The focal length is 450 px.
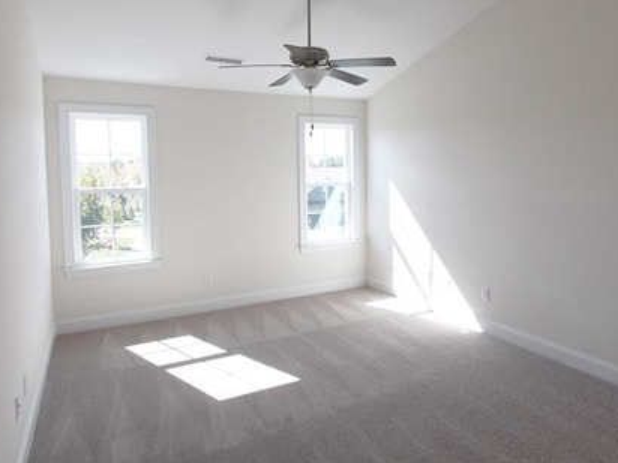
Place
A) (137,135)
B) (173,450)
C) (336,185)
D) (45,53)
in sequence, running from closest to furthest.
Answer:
1. (173,450)
2. (45,53)
3. (137,135)
4. (336,185)

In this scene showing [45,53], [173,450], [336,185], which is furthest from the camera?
[336,185]

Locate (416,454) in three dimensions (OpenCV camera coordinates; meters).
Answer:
(0.60, 1.22, 2.56)

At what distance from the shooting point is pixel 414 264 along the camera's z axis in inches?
204

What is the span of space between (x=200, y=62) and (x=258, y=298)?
2.75m

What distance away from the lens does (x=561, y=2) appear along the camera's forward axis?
10.7 ft

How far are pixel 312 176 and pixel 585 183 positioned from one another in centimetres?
324

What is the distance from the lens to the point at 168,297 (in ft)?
16.7

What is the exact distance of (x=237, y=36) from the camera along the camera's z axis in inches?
154

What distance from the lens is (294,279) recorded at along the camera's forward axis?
5.77 meters

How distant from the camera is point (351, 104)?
5.84m

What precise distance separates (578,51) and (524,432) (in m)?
2.69

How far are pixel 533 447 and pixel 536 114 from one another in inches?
97.3

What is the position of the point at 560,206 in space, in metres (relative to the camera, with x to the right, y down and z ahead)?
(2.00, -0.20, 3.48)

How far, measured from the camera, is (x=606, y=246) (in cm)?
321

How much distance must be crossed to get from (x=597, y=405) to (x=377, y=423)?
147 cm

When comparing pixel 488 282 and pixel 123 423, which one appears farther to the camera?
pixel 488 282

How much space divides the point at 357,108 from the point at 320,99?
550mm

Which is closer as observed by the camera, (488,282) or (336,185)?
(488,282)

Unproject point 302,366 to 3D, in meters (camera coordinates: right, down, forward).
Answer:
(-0.04, 1.07, 3.76)

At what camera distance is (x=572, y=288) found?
11.4ft

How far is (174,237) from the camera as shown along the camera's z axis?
16.6ft

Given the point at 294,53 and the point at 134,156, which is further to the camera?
the point at 134,156
